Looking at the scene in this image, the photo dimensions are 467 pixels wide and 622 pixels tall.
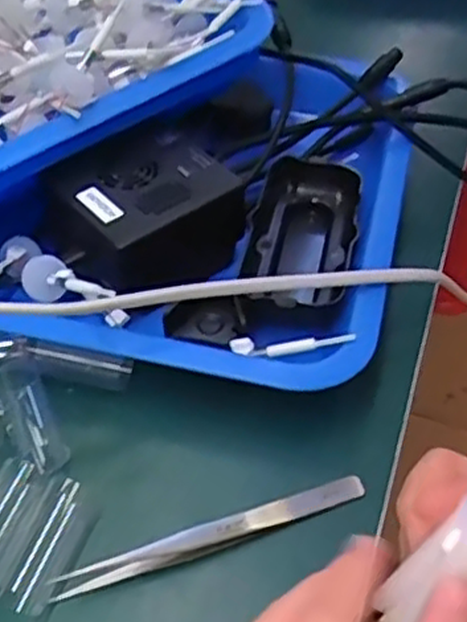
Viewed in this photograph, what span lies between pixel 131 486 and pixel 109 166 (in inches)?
6.11

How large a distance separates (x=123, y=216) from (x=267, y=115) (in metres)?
0.161

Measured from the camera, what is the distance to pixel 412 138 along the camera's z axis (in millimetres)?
437

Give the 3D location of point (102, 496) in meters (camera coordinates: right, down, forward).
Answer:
(-0.058, 0.083, 0.343)

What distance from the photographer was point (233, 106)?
0.486m

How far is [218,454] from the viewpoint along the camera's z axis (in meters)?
0.358

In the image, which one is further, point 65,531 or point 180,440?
point 180,440

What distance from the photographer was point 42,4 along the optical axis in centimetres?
41.8

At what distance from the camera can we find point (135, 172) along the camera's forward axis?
38.5 cm

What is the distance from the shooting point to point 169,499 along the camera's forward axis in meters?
0.350

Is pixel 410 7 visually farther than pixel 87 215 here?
Yes

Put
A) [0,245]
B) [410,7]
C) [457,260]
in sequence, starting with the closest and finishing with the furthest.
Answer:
1. [0,245]
2. [410,7]
3. [457,260]

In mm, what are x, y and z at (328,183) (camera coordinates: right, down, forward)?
(52, -70, 430)

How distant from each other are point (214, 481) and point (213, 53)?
0.711 ft

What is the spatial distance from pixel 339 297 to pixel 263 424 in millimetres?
69

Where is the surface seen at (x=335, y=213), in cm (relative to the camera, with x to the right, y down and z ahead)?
(5.6, -5.3, 43.1)

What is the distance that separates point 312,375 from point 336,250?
0.324 ft

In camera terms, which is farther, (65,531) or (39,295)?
(39,295)

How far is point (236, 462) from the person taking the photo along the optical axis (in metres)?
0.357

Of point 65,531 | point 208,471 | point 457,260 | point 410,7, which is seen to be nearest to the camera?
point 65,531

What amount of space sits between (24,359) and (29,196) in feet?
0.324

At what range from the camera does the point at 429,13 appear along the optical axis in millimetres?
635

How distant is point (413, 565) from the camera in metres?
0.220
